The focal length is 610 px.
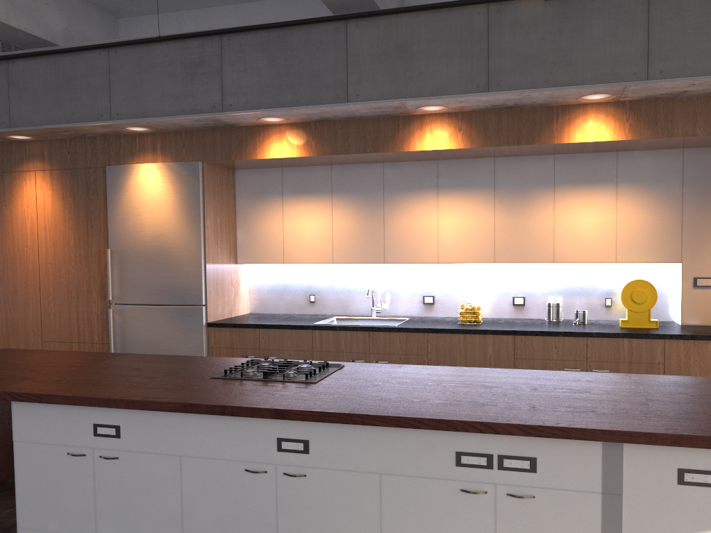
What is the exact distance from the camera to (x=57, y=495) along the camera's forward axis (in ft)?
10.8

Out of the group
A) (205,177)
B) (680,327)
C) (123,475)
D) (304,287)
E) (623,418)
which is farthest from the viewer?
(304,287)

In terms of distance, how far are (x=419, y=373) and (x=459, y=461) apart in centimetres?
89

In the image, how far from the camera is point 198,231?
5.30m

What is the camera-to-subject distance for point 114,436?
3.16m

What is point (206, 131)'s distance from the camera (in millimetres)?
5273

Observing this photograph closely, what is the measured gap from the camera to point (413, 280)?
567cm

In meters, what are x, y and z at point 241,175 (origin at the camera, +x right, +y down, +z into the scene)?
(-1.33, -0.99, 5.81)

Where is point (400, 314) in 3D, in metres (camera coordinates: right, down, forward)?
(0.18, 0.32, 5.72)

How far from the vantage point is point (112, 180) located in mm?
5488

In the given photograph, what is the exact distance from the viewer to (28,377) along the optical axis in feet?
11.6

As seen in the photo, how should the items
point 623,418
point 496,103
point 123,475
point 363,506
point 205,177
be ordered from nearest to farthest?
point 623,418, point 363,506, point 123,475, point 496,103, point 205,177

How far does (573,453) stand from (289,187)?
3.86 meters

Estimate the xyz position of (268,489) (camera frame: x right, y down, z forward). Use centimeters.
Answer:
(-54, 101, 295)

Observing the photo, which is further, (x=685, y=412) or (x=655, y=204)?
(x=655, y=204)

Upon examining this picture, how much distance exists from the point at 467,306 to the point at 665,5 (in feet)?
8.60

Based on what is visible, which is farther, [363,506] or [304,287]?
[304,287]

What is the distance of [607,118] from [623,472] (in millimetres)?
2808

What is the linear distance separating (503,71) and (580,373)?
2064 millimetres

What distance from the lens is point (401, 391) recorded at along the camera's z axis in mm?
3100

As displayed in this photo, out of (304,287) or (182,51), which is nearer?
(182,51)

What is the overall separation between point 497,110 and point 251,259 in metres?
2.66

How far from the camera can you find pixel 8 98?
5.20 metres
